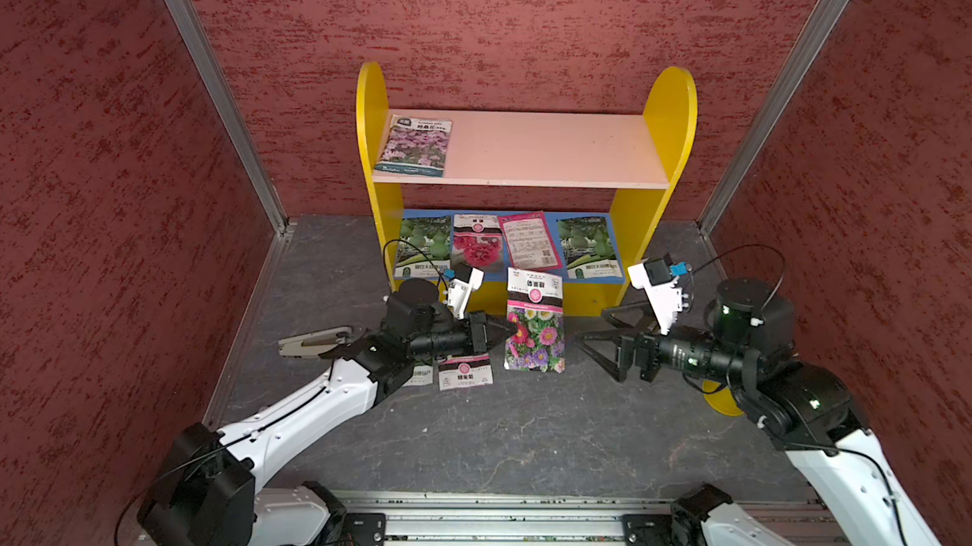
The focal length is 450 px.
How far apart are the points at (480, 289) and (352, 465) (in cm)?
42.4
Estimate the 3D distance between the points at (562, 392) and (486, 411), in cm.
16.5
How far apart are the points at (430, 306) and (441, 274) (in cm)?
11.6
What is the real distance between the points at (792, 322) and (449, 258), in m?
0.63
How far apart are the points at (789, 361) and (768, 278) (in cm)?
64.3
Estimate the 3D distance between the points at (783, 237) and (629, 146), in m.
0.47
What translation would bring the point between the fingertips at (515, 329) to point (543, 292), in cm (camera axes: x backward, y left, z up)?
-3.8, -5.3, 6.0
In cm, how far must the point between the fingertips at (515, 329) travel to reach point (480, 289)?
9.2
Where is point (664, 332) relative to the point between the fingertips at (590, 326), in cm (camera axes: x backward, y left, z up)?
7.9, -7.0, 0.4
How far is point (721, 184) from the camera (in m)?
1.16
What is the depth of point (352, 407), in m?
0.55
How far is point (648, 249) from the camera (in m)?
0.86
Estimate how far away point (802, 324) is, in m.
0.91
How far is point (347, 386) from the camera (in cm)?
54.3
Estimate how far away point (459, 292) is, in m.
0.72
